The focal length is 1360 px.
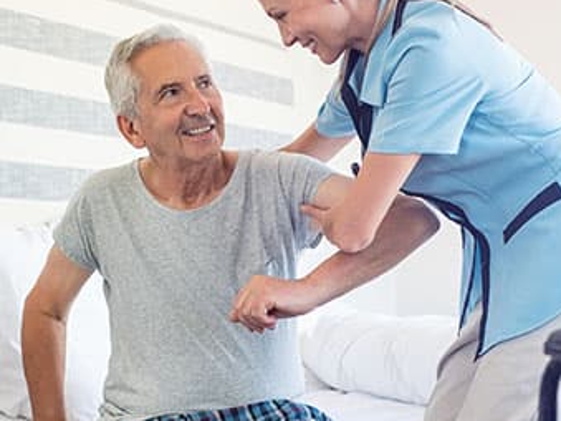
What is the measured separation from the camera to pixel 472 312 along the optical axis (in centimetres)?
199

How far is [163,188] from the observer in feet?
7.46

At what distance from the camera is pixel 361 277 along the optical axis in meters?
2.04

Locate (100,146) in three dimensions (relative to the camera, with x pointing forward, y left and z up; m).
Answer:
(3.05, 0.40, 0.14)

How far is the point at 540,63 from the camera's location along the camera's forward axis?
14.0 feet

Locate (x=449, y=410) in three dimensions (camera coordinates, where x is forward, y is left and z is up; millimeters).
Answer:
(1982, -248, -293)

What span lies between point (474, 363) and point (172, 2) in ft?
5.67

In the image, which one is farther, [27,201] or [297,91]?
[297,91]

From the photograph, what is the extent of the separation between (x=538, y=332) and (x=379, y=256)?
1.05ft

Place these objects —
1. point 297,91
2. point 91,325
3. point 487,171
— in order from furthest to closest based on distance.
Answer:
point 297,91, point 91,325, point 487,171

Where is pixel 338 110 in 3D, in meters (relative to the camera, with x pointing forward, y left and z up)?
(2.21, -0.09, 0.16)

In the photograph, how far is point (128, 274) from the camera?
2232 mm

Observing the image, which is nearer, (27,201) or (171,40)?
(171,40)

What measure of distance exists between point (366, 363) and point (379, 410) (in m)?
0.17

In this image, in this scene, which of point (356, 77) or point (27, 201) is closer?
point (356, 77)

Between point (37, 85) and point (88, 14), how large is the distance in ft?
0.83

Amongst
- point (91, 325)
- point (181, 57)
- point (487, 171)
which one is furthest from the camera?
point (91, 325)

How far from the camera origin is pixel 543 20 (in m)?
4.26

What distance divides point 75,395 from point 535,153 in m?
1.05

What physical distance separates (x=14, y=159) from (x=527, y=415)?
137cm

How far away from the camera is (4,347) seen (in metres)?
2.53

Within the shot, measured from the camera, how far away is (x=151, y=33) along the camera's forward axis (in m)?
2.26

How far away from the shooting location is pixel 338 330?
2.95 m
